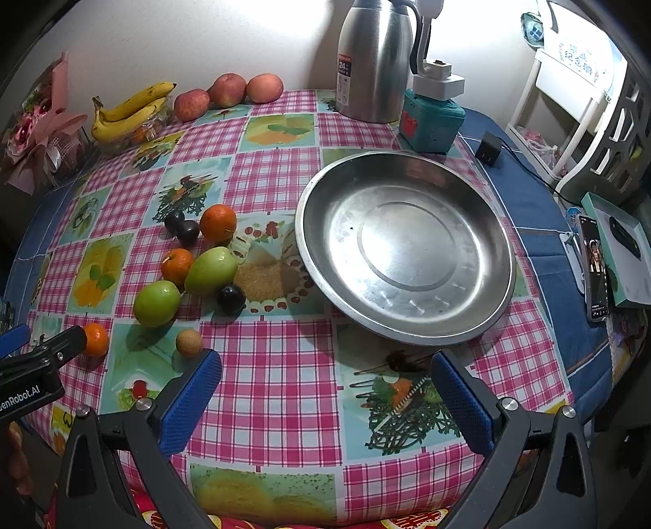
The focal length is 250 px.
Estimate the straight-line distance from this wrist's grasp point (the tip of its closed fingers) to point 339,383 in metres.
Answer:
0.069

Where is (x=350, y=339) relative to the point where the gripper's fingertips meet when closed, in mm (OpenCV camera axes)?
(20, 13, 76)

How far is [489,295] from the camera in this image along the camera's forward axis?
0.679ft

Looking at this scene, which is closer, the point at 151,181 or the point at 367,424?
the point at 367,424

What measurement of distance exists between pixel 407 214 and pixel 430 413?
8.21 inches

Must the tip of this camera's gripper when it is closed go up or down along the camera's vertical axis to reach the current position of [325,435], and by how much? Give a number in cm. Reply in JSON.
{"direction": "down", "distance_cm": 7.7}

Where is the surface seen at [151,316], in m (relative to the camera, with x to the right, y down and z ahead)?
(-0.152, 0.032, 0.180)

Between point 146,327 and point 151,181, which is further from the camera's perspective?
point 151,181

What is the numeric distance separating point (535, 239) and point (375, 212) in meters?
0.250

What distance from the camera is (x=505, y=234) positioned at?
22.2 centimetres

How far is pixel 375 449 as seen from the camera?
0.149m

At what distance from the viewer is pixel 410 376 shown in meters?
0.182

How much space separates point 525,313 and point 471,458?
6.62 inches

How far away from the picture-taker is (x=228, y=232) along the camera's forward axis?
0.234m

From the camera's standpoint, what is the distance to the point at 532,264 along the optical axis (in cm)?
24.5

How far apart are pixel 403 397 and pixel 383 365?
0.032 m

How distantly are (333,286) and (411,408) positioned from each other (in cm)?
11.9

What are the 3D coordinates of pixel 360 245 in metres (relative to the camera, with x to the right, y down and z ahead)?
(0.036, -0.035, 0.247)

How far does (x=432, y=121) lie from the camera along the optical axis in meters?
0.269

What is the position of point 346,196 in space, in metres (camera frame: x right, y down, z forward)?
(0.024, -0.094, 0.271)

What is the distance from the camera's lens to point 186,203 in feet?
0.899

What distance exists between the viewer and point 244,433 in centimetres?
15.7

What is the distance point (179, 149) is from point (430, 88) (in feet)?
1.301

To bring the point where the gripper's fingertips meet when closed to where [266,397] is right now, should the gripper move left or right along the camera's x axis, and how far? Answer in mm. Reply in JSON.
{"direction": "left", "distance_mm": 46}

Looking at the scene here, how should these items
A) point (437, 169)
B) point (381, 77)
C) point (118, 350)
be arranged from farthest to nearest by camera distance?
1. point (381, 77)
2. point (437, 169)
3. point (118, 350)

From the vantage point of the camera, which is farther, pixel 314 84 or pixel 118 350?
pixel 314 84

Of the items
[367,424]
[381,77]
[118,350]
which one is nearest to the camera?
[367,424]
